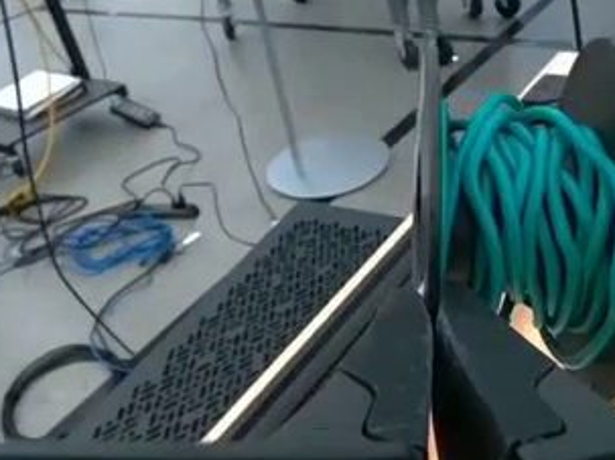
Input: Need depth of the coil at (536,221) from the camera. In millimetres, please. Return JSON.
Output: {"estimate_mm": 109}
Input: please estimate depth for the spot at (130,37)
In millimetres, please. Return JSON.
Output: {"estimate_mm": 3642}
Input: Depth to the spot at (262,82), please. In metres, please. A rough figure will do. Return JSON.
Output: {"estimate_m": 2.77}
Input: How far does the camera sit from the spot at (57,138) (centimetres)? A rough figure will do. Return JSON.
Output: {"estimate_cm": 273}
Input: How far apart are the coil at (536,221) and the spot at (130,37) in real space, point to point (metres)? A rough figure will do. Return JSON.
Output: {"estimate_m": 3.82}
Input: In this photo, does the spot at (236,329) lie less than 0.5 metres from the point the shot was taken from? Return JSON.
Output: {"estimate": false}
